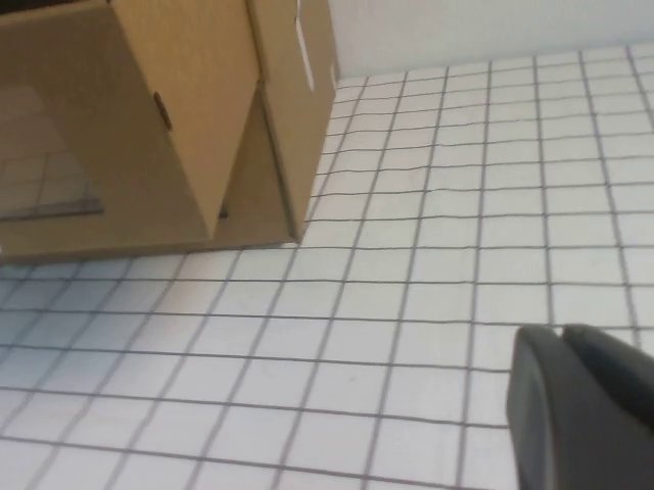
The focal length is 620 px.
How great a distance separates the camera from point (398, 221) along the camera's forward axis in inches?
20.11

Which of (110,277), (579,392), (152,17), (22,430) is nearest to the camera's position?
(579,392)

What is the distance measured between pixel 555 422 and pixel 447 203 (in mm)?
444

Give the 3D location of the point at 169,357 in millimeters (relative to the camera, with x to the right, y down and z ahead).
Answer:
(-104, 74, 432)

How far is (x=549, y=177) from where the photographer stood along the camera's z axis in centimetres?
51.7

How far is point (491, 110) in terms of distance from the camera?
2.054ft

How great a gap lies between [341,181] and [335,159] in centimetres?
4.4

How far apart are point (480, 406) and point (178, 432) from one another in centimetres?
18.1

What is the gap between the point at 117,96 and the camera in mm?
264

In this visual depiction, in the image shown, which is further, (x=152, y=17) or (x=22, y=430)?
(x=22, y=430)

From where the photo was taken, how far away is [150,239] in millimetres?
327

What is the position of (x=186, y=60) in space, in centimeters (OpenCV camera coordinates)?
(-6.4, -9.2, 29.9)

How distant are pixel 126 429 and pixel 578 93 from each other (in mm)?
518

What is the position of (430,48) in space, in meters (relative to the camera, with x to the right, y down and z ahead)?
(0.131, -0.239, 0.727)

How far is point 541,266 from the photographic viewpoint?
436 mm

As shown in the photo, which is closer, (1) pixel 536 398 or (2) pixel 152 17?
(1) pixel 536 398

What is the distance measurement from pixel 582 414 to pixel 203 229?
25.6 centimetres

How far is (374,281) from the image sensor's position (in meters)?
0.456

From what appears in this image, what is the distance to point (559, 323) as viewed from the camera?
392 millimetres

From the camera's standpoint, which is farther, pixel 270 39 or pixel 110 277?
pixel 110 277

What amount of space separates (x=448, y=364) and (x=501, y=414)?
0.047m

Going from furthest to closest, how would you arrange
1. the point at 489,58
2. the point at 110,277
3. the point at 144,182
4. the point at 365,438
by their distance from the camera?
the point at 489,58
the point at 110,277
the point at 365,438
the point at 144,182

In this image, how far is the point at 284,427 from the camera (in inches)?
14.44
